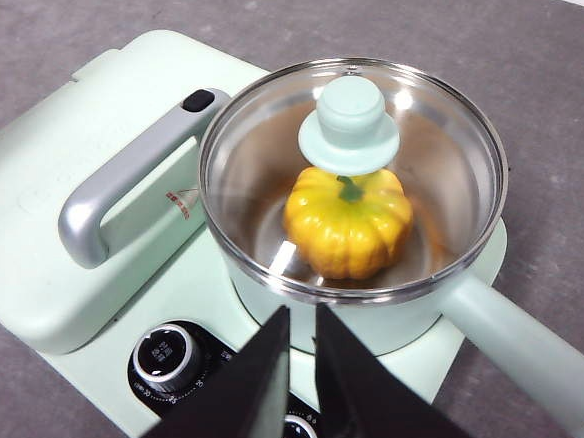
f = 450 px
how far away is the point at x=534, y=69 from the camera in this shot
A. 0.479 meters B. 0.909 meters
A.

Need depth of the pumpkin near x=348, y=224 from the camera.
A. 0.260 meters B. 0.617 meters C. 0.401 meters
A.

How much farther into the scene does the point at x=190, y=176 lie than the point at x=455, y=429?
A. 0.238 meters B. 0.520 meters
A.

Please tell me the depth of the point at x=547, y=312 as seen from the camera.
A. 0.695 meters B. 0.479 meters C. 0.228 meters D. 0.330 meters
D.

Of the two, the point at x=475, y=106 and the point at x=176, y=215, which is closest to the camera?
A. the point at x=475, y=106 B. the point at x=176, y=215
A.

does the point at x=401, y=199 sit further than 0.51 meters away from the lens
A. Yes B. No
B.

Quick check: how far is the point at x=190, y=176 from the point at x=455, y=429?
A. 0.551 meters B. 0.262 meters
B.

